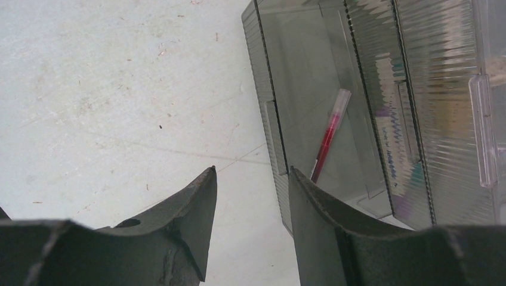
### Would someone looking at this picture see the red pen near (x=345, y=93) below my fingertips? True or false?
False.

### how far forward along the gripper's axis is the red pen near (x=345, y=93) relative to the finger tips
Approx. 5.5 in.

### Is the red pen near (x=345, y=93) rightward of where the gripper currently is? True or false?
true

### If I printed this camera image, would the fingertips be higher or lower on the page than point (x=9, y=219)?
Higher.

